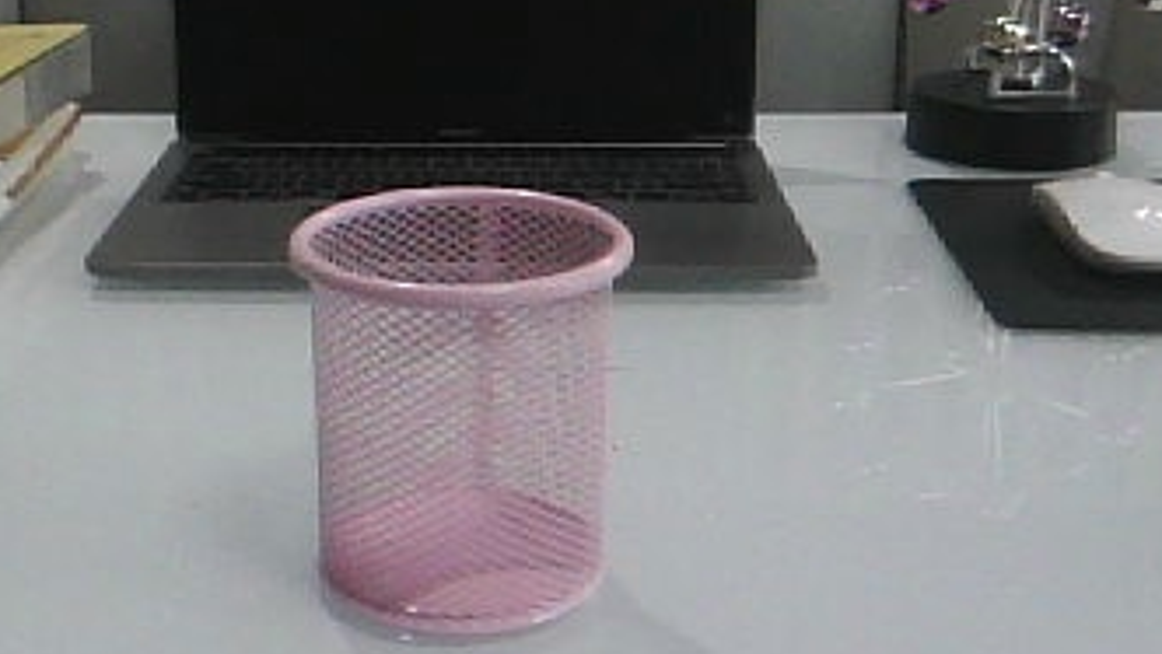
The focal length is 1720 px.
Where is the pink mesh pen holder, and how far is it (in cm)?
(463, 333), 41.9 cm
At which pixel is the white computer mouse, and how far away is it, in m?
(1121, 222), 0.707 m
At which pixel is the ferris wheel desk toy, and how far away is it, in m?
(999, 43), 0.883 m
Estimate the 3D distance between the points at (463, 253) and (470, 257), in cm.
0.2
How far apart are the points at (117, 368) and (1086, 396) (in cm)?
35.1
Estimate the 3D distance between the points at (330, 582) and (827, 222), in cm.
41.4
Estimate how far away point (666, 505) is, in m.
0.53
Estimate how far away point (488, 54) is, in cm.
88.6
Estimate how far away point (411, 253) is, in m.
0.49
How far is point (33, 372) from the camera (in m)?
0.64
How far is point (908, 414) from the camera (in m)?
0.59
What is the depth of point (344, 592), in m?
0.47
